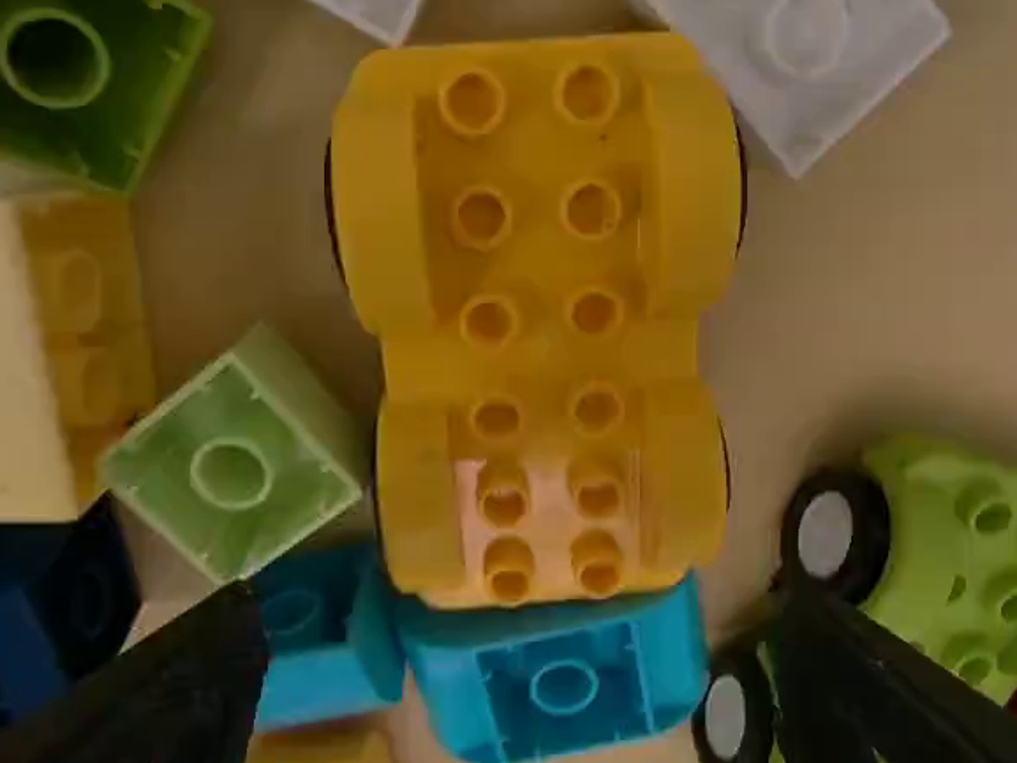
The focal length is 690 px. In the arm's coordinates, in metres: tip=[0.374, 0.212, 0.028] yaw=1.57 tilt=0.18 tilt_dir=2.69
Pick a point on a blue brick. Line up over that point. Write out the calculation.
Blue brick: pixel (533, 684)
Spot straight below the gripper: (507, 524)
Gap right in the picture ≈ 0.005 m
Gap up in the picture ≈ -0.037 m
Picture right, in the arm's axes = (cos(yaw), sin(yaw)) = (cos(1.57), sin(1.57)) = (0.001, 1.000)
Picture up, in the arm's axes = (-sin(yaw), cos(yaw)) = (-1.000, 0.001)
Move = gap right × picture right + gap up × picture up = 0.005 × (0.001, 1.000) + (-0.037) × (-1.000, 0.001) = (0.037, 0.005) m
Target = tip + move = (0.374, 0.212) + (0.037, 0.005) = (0.411, 0.217) m
Distance to move = √(0.037² + 0.005²) = 0.037 m
Already lined up (within 0.02 m)? 0.037 ≥ 0.02, so no
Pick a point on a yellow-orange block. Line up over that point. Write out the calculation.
Yellow-orange block: pixel (44, 355)
Spot straight below the gripper: (507, 524)
Gap right in the picture ≈ -0.067 m
Gap up in the picture ≈ 0.034 m
Picture right, in the arm's axes = (cos(yaw), sin(yaw)) = (cos(1.57), sin(1.57)) = (0.001, 1.000)
Picture up, in the arm's axes = (-sin(yaw), cos(yaw)) = (-1.000, 0.001)
Move = gap right × picture right + gap up × picture up = -0.067 × (0.001, 1.000) + 0.034 × (-1.000, 0.001) = (-0.034, -0.067) m
Target = tip + move = (0.374, 0.212) + (-0.034, -0.067) = (0.340, 0.145) m
Distance to move = √((-0.034)² + (-0.067)²) = 0.075 m
Already lined up (within 0.02 m)? 0.075 ≥ 0.02, so no
